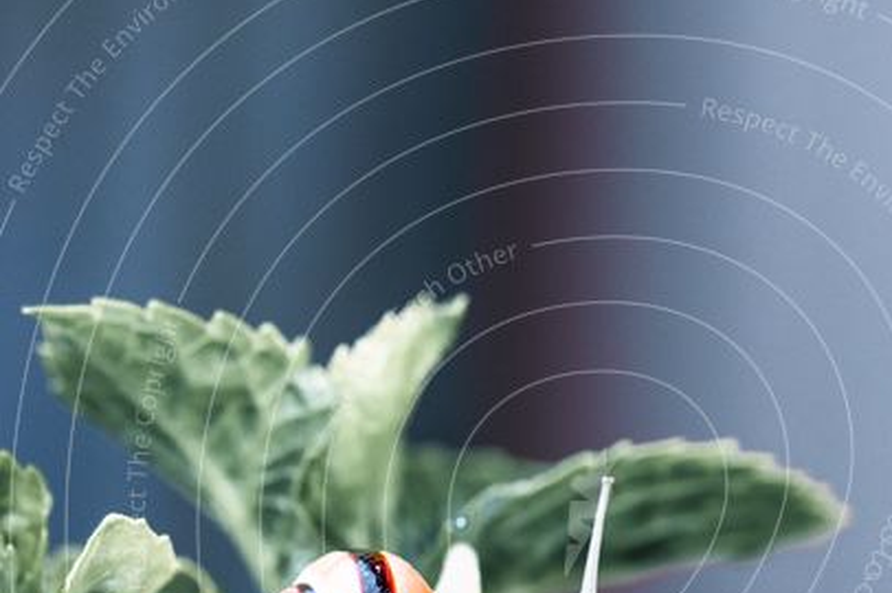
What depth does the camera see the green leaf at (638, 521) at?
27.7 centimeters
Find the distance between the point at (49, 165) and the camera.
29.1 centimeters
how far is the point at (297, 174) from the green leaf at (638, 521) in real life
4.7 centimeters
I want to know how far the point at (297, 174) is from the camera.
29.1 centimeters
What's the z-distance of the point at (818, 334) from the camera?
29.1 centimeters
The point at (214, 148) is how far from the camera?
29.1 centimeters
